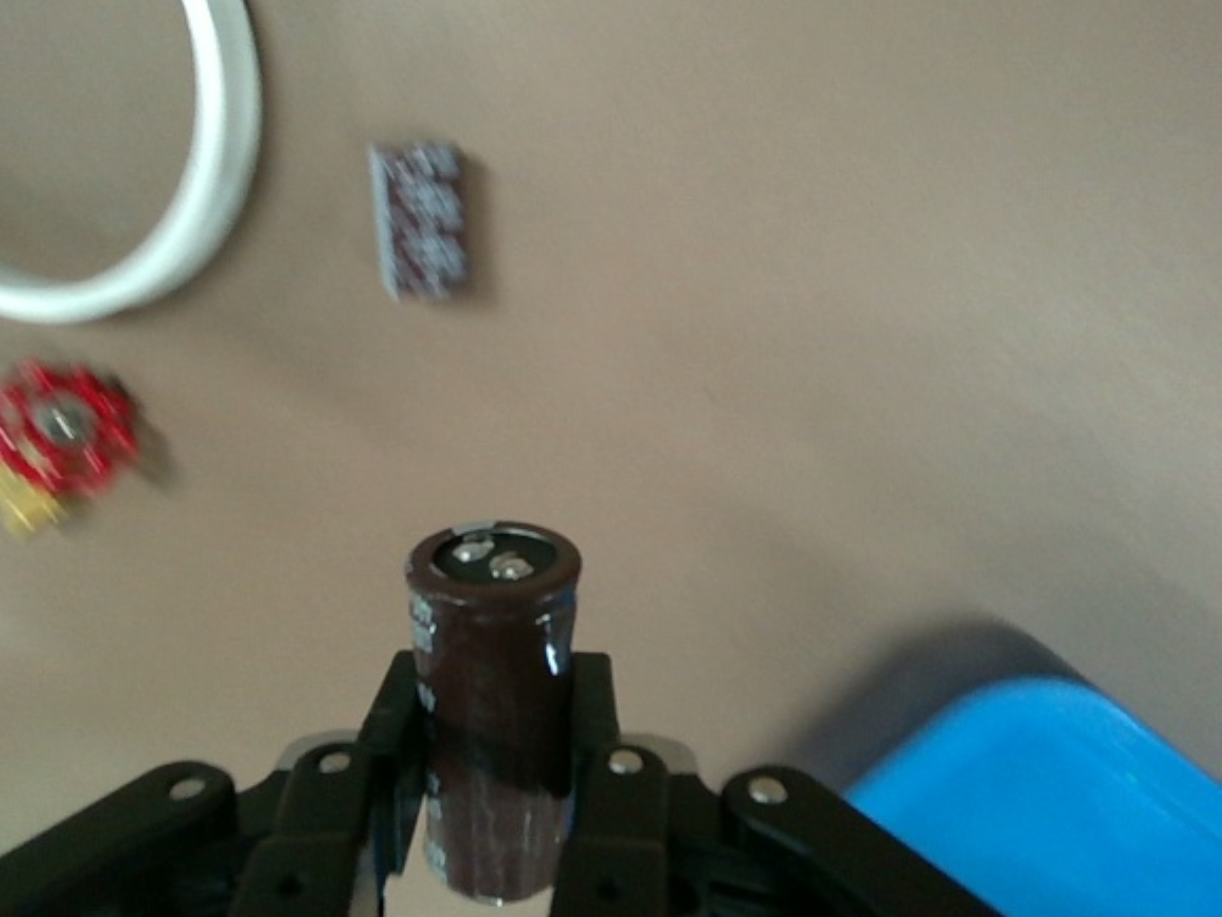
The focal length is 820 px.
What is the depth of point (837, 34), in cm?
25.0
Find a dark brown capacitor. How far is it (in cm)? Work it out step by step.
Position in the image: (494, 718)
Endpoints: (426, 712), (570, 712)
Apparent size = 570 - 426 = 144 px
Physical size ≈ 2.5 cm
Depth = focal length · physical size / apparent size = 820 · 2.5 / 144 = 14.2 cm
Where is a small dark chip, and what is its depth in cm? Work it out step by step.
Position in the image: (424, 219)
Endpoints: (412, 142), (428, 298)
Apparent size = √((428 - 412)² + (298 - 142)²) = 157 px
Physical size ≈ 4.9 cm
Depth = focal length · physical size / apparent size = 820 · 4.9 / 157 = 25.6 cm
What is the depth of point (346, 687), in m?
0.351
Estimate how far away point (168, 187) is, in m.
0.297
